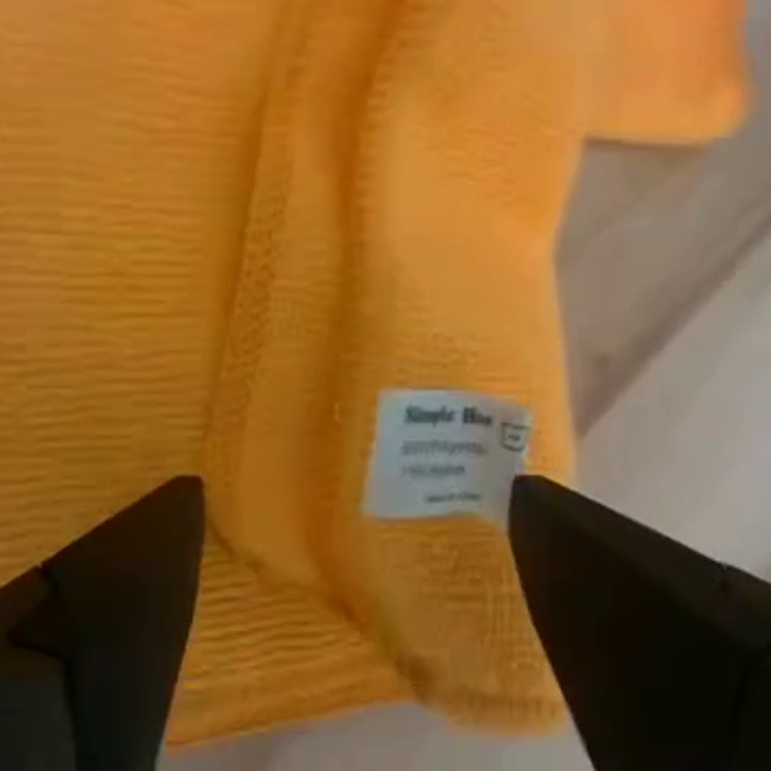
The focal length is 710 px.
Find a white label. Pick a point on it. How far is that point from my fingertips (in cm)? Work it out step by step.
Where the fingertips would meet: at (368, 503), depth ≈ 10.9 cm
White label: at (450, 456), depth ≈ 11.7 cm
Forward = object depth - fingertip depth = 11.7 - 10.9 = 0.8 cm
Right of the fingertips ≈ 1.4 cm
Down from the fingertips ≈ -0.6 cm
Distance = √(forward² + right² + down²) = √(0.8² + 1.4² + (-0.6)²) = 1.7 cm
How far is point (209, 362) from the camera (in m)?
0.119
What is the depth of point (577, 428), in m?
0.157
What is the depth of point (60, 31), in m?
0.109
